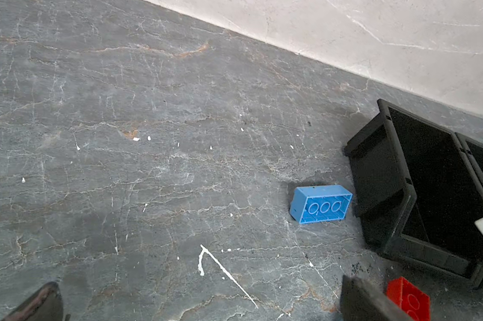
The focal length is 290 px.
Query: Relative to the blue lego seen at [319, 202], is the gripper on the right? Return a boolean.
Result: false
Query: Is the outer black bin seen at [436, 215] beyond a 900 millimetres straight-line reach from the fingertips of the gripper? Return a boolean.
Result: false
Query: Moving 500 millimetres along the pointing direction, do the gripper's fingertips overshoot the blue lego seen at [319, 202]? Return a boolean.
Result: true
